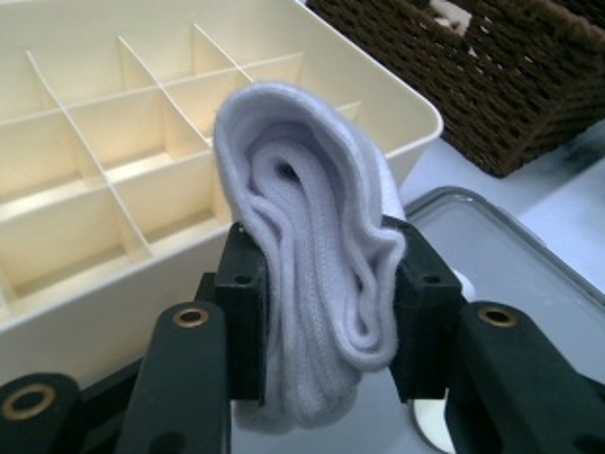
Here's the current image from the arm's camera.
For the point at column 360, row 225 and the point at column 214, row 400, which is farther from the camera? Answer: point at column 360, row 225
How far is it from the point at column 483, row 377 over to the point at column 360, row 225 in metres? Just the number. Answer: 0.037
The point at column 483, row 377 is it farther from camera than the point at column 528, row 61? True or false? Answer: false
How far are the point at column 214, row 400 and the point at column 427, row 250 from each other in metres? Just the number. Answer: 0.054
